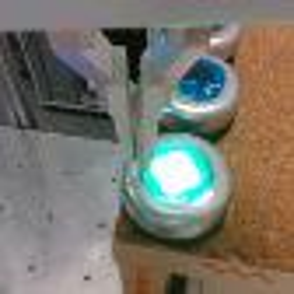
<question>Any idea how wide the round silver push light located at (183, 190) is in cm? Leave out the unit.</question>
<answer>6.3</answer>
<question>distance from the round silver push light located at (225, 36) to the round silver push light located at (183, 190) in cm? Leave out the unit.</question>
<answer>14.9</answer>
